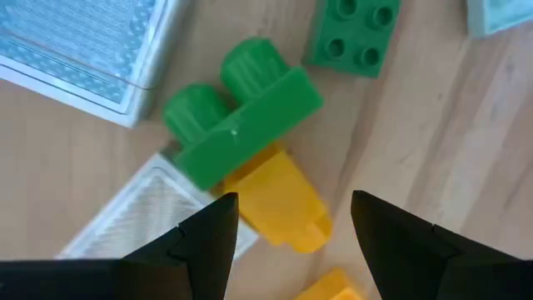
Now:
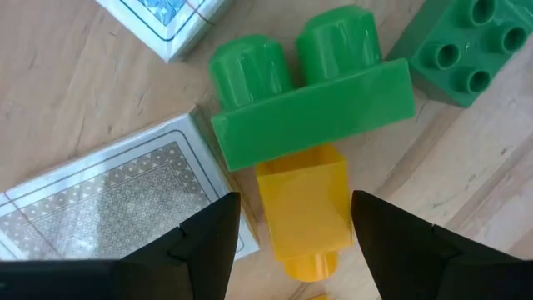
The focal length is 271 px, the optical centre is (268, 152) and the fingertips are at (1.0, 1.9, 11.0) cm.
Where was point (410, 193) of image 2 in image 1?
[373, 159]
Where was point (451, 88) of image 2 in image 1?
[355, 68]
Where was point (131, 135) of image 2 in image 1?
[126, 182]
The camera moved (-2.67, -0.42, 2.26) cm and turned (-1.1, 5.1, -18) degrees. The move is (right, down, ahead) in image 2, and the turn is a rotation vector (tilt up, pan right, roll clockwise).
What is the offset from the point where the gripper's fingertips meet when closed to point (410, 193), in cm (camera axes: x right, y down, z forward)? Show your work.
Match in image 1: (373, 159)
Lens distortion: small
With the camera's turn undone = (373, 159) rotated by (1.1, -5.1, 18) degrees = (340, 181)
Disparity in x = 340 − 410 = -70 px
Pixels from centre = 340 − 268 = 72 px
Depth = (focal length × move right − pixels from centre × move ahead) ÷ disparity = (271 × (-2.67) − 72 × 2.26) ÷ (-70) = (-723.57 − 162.72) ÷ (-70) = -886.29 ÷ (-70) = 12.7 cm
Right of the camera = (x − centre x) × depth ÷ focal length = (410 − 268) × 12.7 ÷ 271 = 6.7 cm
Down from the camera = (y − centre y) × depth ÷ focal length = (193 − 152) × 12.7 ÷ 271 = 1.9 cm
From the fingertips = (right, down, depth) − fingertips = (6.7, 1.9, 12.7) − (1.0, 1.9, 11.0) = (5.7, 0.0, 1.7) cm
Between the fingers? no
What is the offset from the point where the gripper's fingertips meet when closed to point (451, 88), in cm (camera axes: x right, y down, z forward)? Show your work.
Match in image 1: (355, 68)
Lens distortion: small
With the camera's turn undone = (355, 68) rotated by (1.1, -5.1, 18) degrees = (352, 91)
Disparity in x = 352 − 451 = -99 px
Pixels from centre = 352 − 268 = 84 px
Depth = (focal length × move right − pixels from centre × move ahead) ÷ disparity = (271 × (-2.67) − 84 × 2.26) ÷ (-99) = (-723.57 − 189.84) ÷ (-99) = -913.41 ÷ (-99) = 9.2 cm
Right of the camera = (x − centre x) × depth ÷ focal length = (451 − 268) × 9.2 ÷ 271 = 6.2 cm
Down from the camera = (y − centre y) × depth ÷ focal length = (88 − 152) × 9.2 ÷ 271 = -2.2 cm
From the fingertips = (right, down, depth) − fingertips = (6.2, -2.2, 9.2) − (1.0, 1.9, 11.0) = (5.2, -4.1, -1.8) cm
Between the fingers? no
